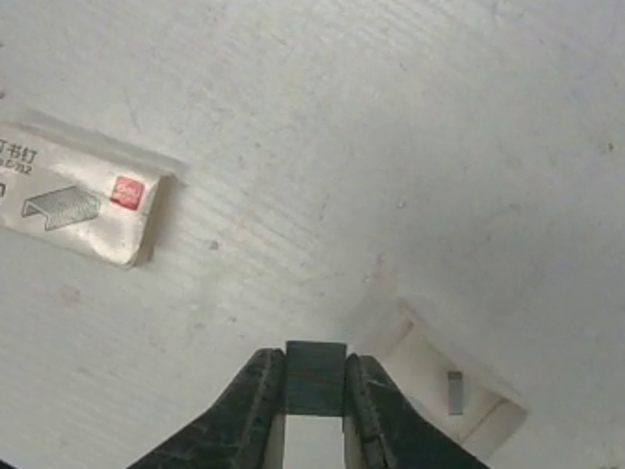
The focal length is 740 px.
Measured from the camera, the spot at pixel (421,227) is 0.225 meters away.
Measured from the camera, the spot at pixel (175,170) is 0.229 meters away.
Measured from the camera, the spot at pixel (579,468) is 0.233 meters away.
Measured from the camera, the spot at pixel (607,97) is 0.213 meters away.
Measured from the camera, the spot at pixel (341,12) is 0.216 meters away.
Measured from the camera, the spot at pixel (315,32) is 0.218 meters away.
